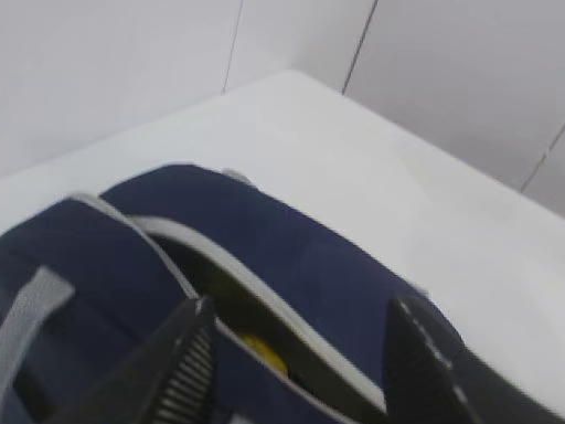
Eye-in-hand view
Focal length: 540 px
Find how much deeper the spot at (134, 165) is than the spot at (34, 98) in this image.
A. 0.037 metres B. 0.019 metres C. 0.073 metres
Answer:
C.
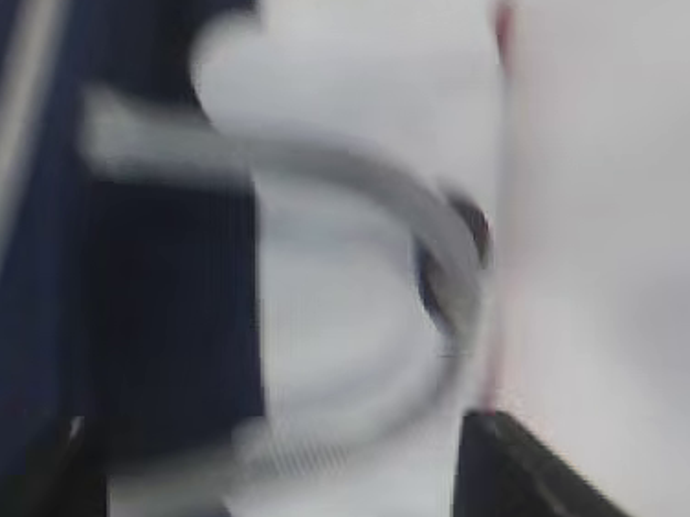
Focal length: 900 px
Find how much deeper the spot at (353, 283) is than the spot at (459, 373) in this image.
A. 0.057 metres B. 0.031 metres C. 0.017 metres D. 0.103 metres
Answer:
A.
